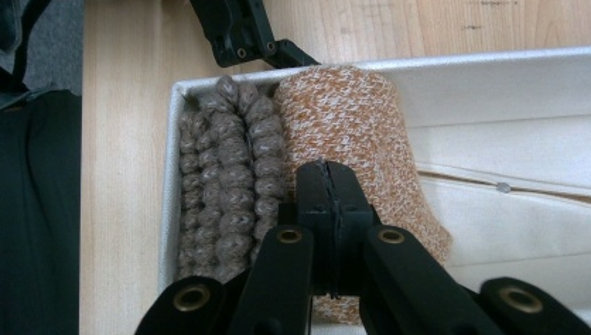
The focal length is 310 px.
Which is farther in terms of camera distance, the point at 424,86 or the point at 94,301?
the point at 94,301

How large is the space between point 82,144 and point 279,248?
0.691 feet

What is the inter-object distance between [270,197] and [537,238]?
20.2 cm

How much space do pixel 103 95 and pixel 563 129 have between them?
325 millimetres

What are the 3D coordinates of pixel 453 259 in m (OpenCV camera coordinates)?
(0.105, 0.061, 0.203)

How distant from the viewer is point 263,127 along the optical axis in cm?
10.7

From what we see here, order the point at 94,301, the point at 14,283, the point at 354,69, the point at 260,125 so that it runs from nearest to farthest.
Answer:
the point at 260,125 → the point at 354,69 → the point at 94,301 → the point at 14,283

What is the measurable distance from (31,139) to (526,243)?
421mm

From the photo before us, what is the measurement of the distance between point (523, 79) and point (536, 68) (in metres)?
0.012

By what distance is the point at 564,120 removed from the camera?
21.1cm

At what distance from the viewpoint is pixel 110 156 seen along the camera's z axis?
0.706 ft

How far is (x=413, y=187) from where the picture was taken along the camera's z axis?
5.41 inches

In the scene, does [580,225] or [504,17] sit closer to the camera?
[580,225]

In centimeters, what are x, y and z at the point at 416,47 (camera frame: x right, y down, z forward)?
(9.0, -8.9, 22.7)

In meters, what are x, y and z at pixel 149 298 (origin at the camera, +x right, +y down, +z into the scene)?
(-0.098, 0.088, 0.205)

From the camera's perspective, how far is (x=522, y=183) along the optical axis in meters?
0.207

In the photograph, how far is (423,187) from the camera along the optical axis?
0.207 metres

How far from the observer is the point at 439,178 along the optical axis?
208 millimetres

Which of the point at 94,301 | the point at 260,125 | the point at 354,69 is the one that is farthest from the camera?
the point at 94,301

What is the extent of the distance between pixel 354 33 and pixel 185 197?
182mm

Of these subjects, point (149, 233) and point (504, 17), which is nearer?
point (149, 233)

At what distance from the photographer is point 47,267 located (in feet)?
0.864

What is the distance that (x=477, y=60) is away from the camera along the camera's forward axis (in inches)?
4.81
